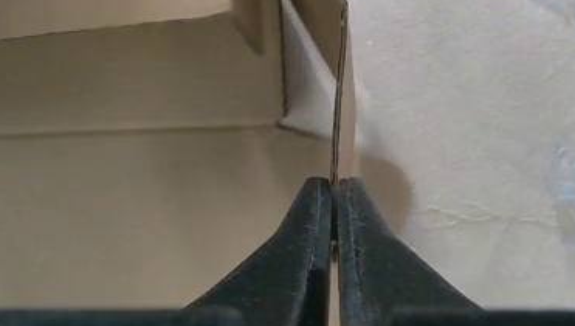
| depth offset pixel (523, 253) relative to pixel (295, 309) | 6.4 inches |
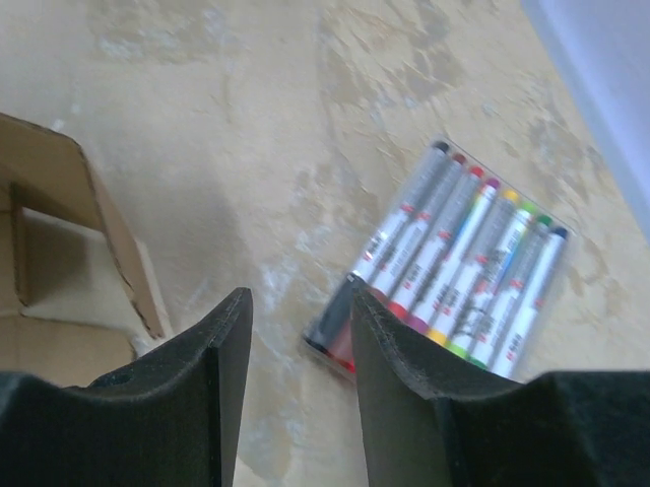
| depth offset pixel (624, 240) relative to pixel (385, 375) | 7.8 inches |
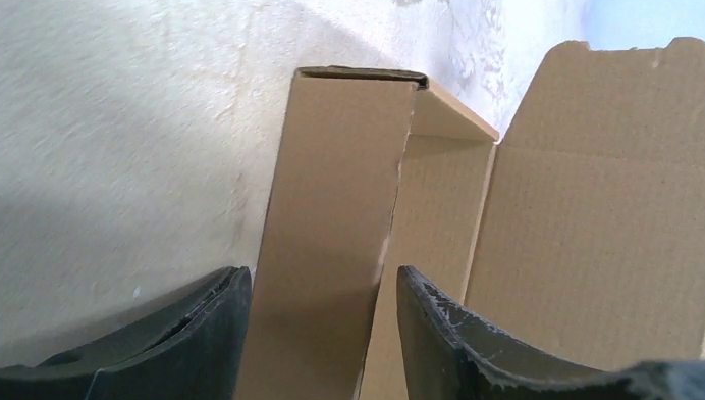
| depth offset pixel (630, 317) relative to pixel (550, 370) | 3.9 inches |
